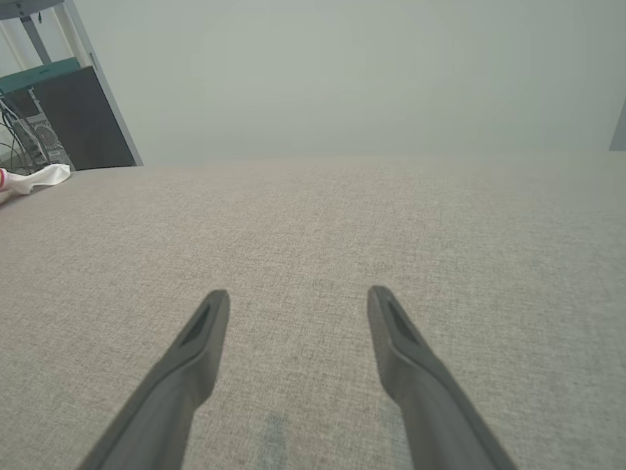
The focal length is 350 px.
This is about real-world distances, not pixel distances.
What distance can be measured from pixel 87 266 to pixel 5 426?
4.60 inches

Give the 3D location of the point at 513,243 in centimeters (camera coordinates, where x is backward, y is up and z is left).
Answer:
(-19.3, -0.5, -10.8)

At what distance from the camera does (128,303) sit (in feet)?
0.637

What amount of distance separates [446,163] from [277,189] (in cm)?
14.8

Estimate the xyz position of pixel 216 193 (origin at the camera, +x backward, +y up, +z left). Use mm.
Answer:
(-314, 37, 87)

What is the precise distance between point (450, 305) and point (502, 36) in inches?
20.24

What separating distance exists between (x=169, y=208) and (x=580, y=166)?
32.8cm

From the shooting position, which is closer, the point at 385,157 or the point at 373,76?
the point at 385,157

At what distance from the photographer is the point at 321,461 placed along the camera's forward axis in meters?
0.111

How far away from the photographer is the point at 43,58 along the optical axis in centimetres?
141.2

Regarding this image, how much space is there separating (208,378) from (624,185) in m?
0.287

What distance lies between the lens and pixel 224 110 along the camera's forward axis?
713 mm

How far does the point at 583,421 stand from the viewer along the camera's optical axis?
4.35 inches

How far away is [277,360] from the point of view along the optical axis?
0.480 feet

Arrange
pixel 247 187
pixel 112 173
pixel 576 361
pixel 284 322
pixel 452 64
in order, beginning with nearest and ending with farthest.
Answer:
pixel 576 361 → pixel 284 322 → pixel 247 187 → pixel 112 173 → pixel 452 64

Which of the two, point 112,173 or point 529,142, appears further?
point 529,142

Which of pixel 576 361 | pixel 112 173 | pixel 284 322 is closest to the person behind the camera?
pixel 576 361

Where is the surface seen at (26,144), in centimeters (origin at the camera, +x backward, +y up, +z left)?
(-117.8, 32.0, 100.7)

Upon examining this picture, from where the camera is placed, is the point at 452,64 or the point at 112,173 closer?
the point at 112,173

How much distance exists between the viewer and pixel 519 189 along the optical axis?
24.8 cm

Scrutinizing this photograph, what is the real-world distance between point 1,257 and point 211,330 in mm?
305

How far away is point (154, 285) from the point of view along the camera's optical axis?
0.671ft

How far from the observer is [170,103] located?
74.1cm
